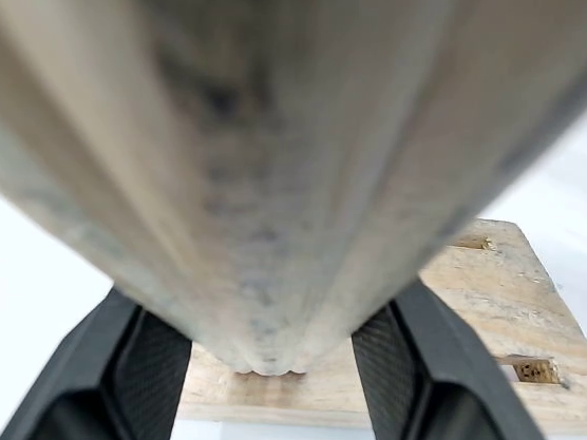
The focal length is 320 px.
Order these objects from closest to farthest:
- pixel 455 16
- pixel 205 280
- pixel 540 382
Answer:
pixel 455 16, pixel 205 280, pixel 540 382

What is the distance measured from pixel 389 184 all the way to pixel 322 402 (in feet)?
0.300

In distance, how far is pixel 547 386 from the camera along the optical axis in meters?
0.119

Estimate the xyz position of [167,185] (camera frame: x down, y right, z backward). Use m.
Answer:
(-0.004, -0.015, -0.037)

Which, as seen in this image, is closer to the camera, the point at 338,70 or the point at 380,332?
the point at 338,70

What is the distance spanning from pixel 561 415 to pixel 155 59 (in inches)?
6.40

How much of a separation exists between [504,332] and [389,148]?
0.135m

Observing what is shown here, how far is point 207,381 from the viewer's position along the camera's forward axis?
10.9 cm

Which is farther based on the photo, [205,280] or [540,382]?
[540,382]

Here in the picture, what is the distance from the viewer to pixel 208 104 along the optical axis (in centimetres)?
3.0

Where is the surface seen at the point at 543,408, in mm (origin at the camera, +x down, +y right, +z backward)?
(70, 93, -115)

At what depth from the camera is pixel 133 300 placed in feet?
0.207

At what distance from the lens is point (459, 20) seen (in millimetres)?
26

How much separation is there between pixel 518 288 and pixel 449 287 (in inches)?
1.30

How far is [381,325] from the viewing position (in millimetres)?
66

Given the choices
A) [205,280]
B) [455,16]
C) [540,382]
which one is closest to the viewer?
[455,16]

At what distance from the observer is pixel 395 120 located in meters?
0.032

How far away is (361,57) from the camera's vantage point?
28 millimetres

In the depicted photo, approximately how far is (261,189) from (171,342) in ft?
0.175

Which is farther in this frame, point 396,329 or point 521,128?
point 396,329

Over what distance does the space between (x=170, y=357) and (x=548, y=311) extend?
0.156 metres

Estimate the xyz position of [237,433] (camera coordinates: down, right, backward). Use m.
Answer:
(0.090, -0.024, -0.132)

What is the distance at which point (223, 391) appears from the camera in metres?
0.106
